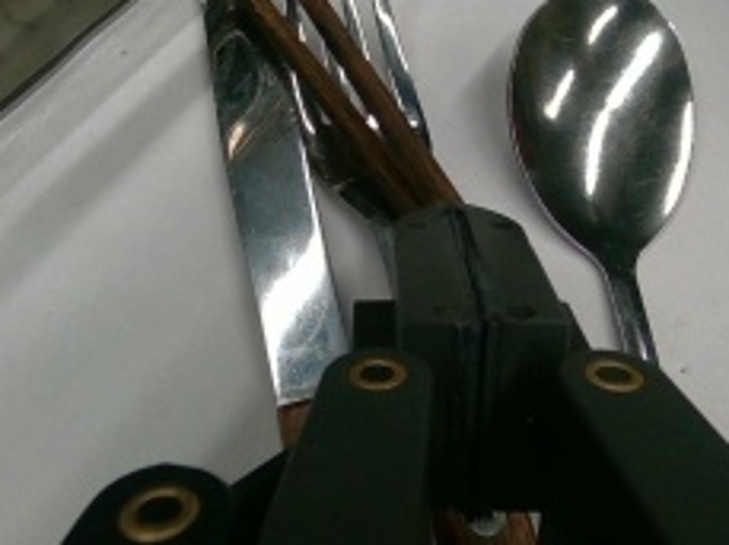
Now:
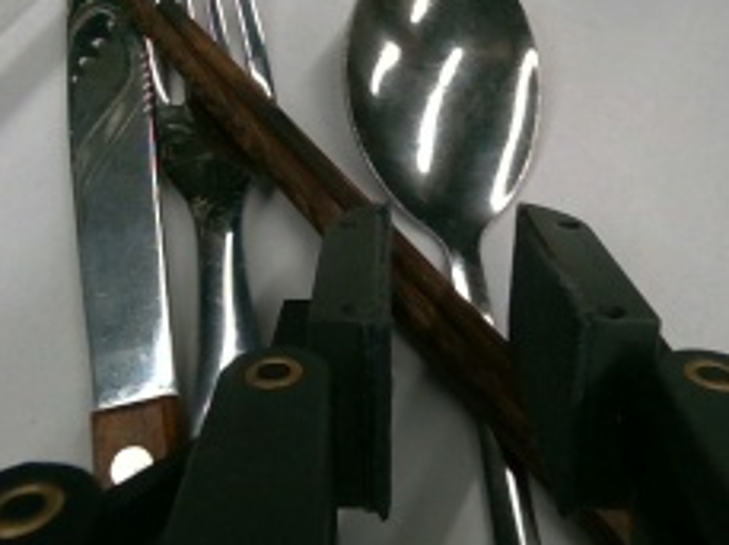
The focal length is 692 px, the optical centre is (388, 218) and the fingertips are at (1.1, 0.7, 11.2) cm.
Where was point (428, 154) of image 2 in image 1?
[588, 179]
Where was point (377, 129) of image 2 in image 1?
[546, 153]
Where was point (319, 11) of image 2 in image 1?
[466, 42]
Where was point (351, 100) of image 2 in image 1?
[515, 124]
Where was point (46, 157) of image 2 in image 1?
[207, 161]
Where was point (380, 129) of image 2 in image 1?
[548, 153]
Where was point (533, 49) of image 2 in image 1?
[687, 83]
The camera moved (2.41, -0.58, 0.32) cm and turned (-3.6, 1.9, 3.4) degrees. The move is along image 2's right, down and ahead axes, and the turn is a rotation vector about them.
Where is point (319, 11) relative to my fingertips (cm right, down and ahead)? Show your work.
Same point in image 1: (466, 42)
Lens distortion: small
With the camera's turn undone = (466, 42) rotated by (3.6, -1.9, -3.4) degrees = (432, -8)
Shift in x = 432 − 319 = 113 px
Pixels from centre = 432 − 388 = 44 px
Depth = (focal length × move right − pixels from centre × move ahead) ÷ shift = (692 × 2.41 − 44 × 0.32) ÷ 113 = (1667.72 − 14.08) ÷ 113 = 1653.64 ÷ 113 = 14.6 cm
Right of the camera = (x − centre x) × depth ÷ focal length = (319 − 388) × 14.6 ÷ 692 = -1.5 cm
Down from the camera = (y − centre y) × depth ÷ focal length = (11 − 218) × 14.6 ÷ 692 = -4.4 cm
Offset = (right, down, depth) − fingertips = (-1.5, -4.4, 14.6) − (1.1, 0.7, 11.2) = (-2.6, -5.1, 3.4) cm
Between the fingers? no
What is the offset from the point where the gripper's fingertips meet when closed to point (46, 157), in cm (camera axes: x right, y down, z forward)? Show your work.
Same point in image 1: (207, 161)
Lens distortion: small
With the camera's turn undone = (207, 161) rotated by (3.6, -1.9, -3.4) degrees = (177, 128)
Shift in x = 177 − 46 = 131 px
Pixels from centre = 177 − 388 = -211 px
Depth = (focal length × move right − pixels from centre × move ahead) ÷ shift = (692 × 2.41 − (-211) × 0.32) ÷ 131 = (1667.72 − (-67.52)) ÷ 131 = 1735.24 ÷ 131 = 13.2 cm
Right of the camera = (x − centre x) × depth ÷ focal length = (46 − 388) × 13.2 ÷ 692 = -6.5 cm
Down from the camera = (y − centre y) × depth ÷ focal length = (157 − 218) × 13.2 ÷ 692 = -1.2 cm
Offset = (right, down, depth) − fingertips = (-6.5, -1.2, 13.2) − (1.1, 0.7, 11.2) = (-7.6, -1.9, 2.0) cm
Between the fingers? no
